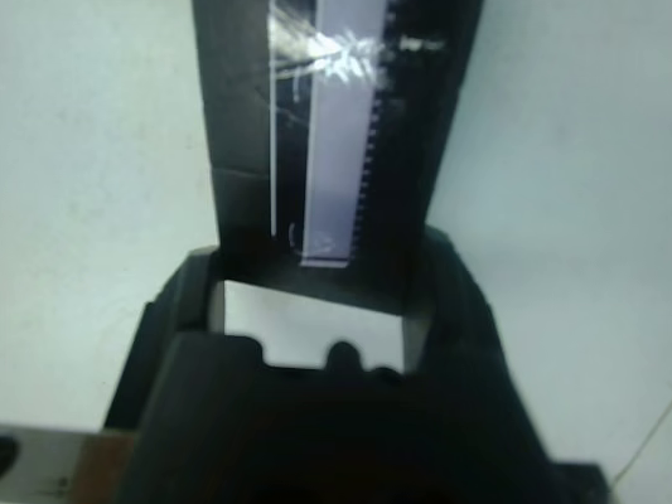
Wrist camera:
Camera distance of point 629,461? Roughly is fine.
17 centimeters
Camera distance of point 63,22? Roughly is fine.
12 centimeters
Camera distance of point 652,291? Roughly is fine.
15 centimeters
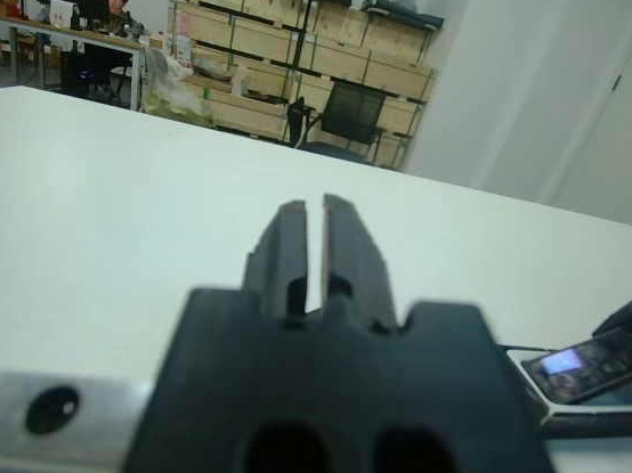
Camera distance of point 462,114? Roughly is fine.
235 centimeters
Camera distance of point 158,130? Roughly is fine.
56 centimeters
Camera distance of point 609,345? Roughly is fine.
21 centimeters
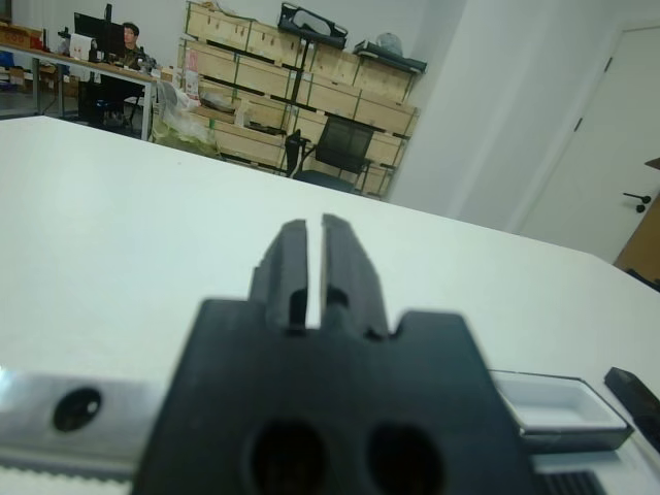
Camera distance of point 595,435? Roughly is fine.
19 centimeters
Camera distance of point 130,300? Roughly is fine.
22 centimeters
Camera distance of point 555,177? Roughly is fine.
209 centimeters
